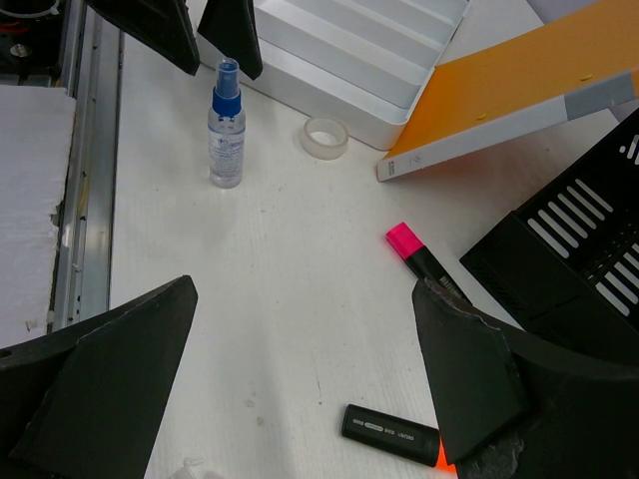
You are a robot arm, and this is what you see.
Q: Can you estimate how far point (x=578, y=57) is from point (x=241, y=37)?
A. 65 mm
B. 301 mm
C. 648 mm
D. 140 mm
A: B
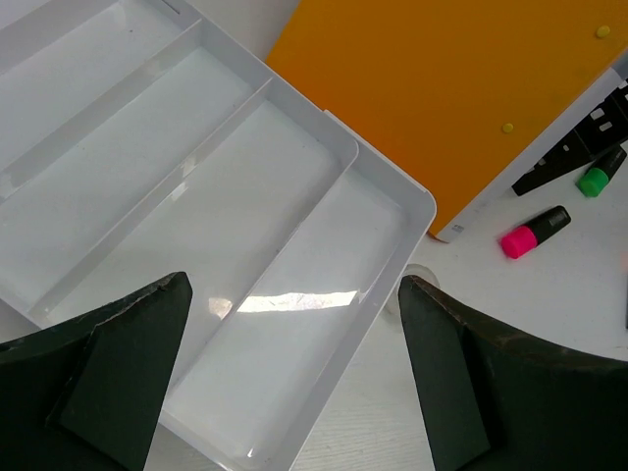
Q: Can you estimate how far point (x=338, y=111) is from point (x=410, y=325)?
A. 268 mm
B. 160 mm
A: A
